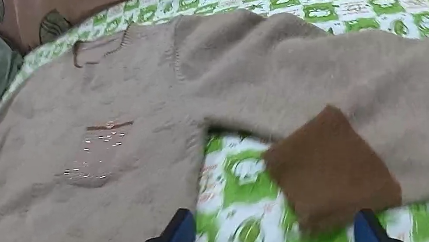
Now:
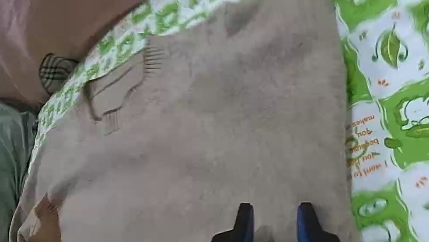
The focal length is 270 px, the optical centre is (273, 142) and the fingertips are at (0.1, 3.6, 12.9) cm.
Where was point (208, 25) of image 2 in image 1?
[167, 25]
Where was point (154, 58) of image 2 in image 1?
[129, 37]
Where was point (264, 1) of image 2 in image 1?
[202, 19]
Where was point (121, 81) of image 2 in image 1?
[103, 46]
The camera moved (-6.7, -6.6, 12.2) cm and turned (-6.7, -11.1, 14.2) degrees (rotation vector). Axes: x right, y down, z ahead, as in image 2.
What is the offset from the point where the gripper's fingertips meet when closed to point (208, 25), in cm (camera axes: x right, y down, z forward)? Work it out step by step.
Same point in image 1: (167, 25)
Lens distortion: too large to triangulate
Depth ≈ 21.8 cm
Right of the camera ≈ -5.7 cm
Down from the camera ≈ -10.3 cm
From the fingertips = (right, down, depth) - fingertips = (-5.7, -10.3, 21.8) - (0.1, 3.6, 12.9) = (-5.8, -13.9, 8.9) cm
If I closed now, would that point be between the fingertips? no
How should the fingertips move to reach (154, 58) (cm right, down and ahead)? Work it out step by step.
Same point in image 1: (129, 37)
Lens distortion: too large to triangulate
Depth ≈ 24.7 cm
Right of the camera ≈ -12.1 cm
Down from the camera ≈ -8.5 cm
From the fingertips = (right, down, depth) - fingertips = (-12.1, -8.5, 24.7) - (0.1, 3.6, 12.9) = (-12.2, -12.1, 11.8) cm
If I closed now, would that point be between the fingertips? no
